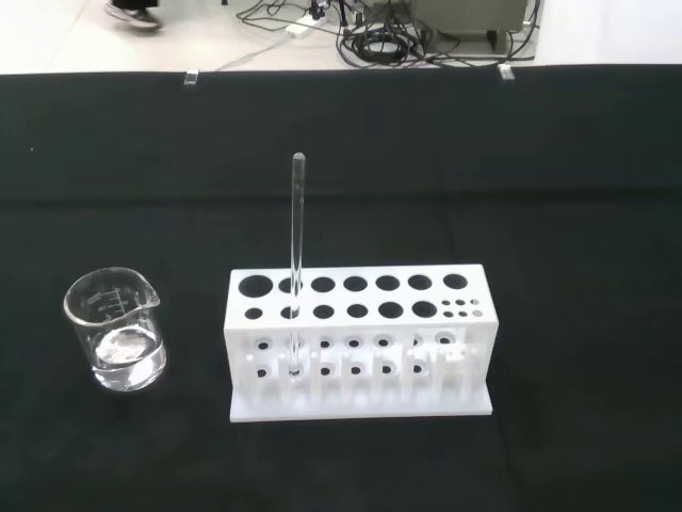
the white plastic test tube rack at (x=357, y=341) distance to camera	56.5 centimeters
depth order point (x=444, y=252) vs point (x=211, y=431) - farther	Point (x=444, y=252)
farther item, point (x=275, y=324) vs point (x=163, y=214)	Point (x=163, y=214)
